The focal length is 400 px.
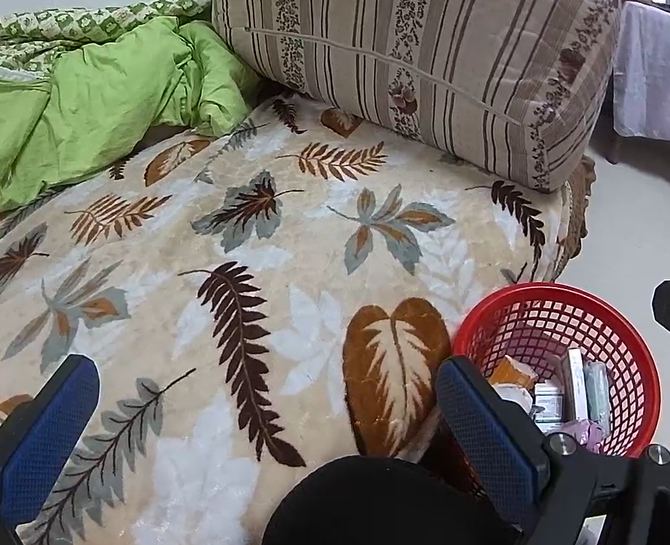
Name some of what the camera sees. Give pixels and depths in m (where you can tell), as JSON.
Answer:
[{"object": "red mesh basket", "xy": [563, 323]}, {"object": "crumpled green quilt", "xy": [10, 121], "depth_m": 0.501}, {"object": "leaf-patterned blanket", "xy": [205, 277], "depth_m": 0.403}]

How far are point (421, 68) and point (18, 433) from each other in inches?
23.89

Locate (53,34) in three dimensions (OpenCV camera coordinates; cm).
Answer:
(-60.5, -52.8, 60.3)

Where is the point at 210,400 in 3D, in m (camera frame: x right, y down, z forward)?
(-0.093, 0.100, 0.288)

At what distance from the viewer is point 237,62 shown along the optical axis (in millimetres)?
737

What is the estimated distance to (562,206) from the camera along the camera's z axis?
0.529 meters

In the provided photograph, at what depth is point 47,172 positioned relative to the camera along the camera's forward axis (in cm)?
57.7

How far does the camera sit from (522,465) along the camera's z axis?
7.2 cm

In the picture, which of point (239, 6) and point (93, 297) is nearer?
point (93, 297)

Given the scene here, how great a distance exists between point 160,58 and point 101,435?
0.715m

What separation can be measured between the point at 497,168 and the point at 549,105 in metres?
0.136

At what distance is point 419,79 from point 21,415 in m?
0.606

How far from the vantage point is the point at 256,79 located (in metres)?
0.801

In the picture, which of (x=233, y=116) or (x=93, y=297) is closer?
(x=93, y=297)

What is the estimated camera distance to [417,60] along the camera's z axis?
1.720ft

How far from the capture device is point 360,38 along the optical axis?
0.568m

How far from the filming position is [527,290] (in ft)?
1.191
